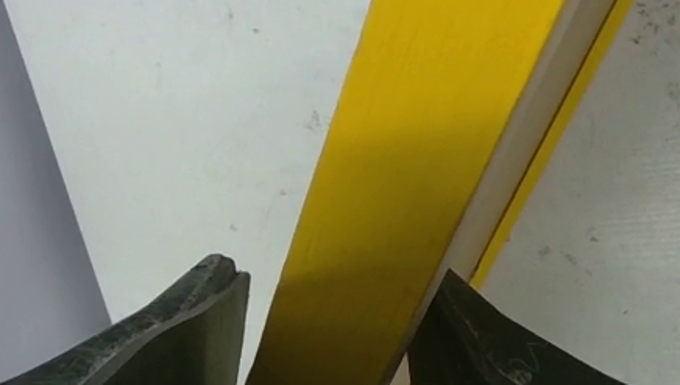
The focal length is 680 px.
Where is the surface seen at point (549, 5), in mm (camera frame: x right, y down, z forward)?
(26, -24, 85)

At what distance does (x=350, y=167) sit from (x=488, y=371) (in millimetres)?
36

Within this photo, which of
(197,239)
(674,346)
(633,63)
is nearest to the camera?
(633,63)

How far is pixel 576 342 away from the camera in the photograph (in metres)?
0.449

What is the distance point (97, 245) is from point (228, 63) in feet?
0.959

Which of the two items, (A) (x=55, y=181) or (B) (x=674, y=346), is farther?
(A) (x=55, y=181)

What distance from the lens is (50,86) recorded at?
671 millimetres

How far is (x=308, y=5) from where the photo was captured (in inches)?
18.86

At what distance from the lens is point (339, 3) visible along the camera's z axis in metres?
0.465

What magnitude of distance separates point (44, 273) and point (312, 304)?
0.699m

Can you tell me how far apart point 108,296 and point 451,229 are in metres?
0.701

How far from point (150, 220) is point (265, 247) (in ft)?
0.466

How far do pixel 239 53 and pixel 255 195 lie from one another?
11.8cm

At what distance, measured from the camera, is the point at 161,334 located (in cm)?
9.3

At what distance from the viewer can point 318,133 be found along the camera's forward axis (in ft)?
1.672

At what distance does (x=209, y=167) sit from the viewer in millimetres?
584

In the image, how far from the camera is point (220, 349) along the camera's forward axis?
0.311ft

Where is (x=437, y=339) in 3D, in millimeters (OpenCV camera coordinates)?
(13, 20, 94)

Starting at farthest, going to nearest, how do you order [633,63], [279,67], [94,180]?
[94,180], [279,67], [633,63]

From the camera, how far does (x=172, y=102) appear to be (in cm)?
58.4

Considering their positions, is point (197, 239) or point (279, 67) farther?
point (197, 239)

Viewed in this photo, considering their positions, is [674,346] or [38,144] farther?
[38,144]

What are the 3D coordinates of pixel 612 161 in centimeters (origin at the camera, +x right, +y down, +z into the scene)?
(16.0, -1.9, 40.0)
